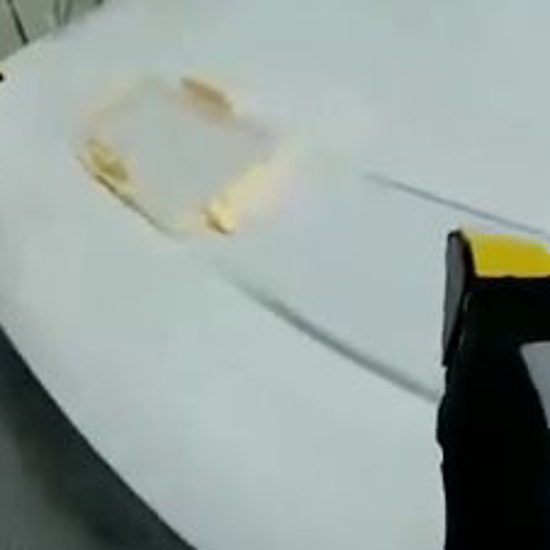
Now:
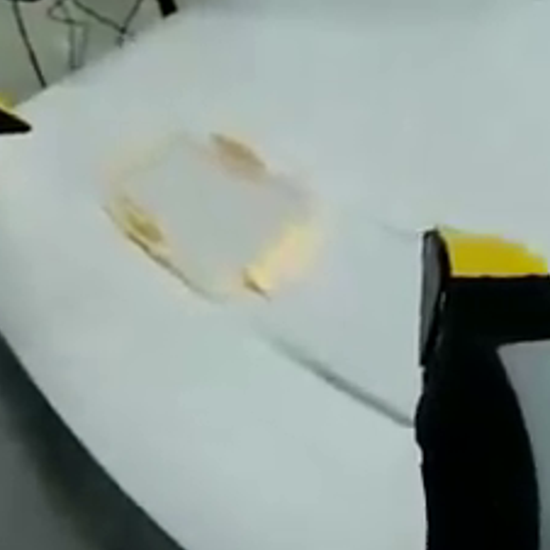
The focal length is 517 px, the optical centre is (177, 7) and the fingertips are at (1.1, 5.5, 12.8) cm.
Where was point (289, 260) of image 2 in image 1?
[251, 197]
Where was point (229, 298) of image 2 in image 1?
[191, 235]
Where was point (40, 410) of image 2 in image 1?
[14, 368]
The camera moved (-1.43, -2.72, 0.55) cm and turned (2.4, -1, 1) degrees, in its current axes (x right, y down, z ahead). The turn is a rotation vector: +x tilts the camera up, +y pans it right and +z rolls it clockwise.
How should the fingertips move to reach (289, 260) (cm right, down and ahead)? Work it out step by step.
Match in image 1: (251, 197)
Lens distortion: too large to triangulate
Depth ≈ 29.8 cm
Right of the camera ≈ 7.2 cm
Down from the camera ≈ 16.2 cm
From the fingertips = (right, down, depth) - fingertips = (7.2, 16.2, 29.8) - (1.1, 5.5, 12.8) = (6.1, 10.7, 17.0) cm
If I closed now, would that point be between the fingertips? no
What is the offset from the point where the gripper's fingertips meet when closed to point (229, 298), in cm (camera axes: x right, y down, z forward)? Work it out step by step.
Match in image 1: (191, 235)
Lens distortion: too large to triangulate
Depth ≈ 28.5 cm
Right of the camera ≈ 3.3 cm
Down from the camera ≈ 18.1 cm
From the fingertips = (right, down, depth) - fingertips = (3.3, 18.1, 28.5) - (1.1, 5.5, 12.8) = (2.2, 12.6, 15.7) cm
If I closed now, would that point be between the fingertips? no
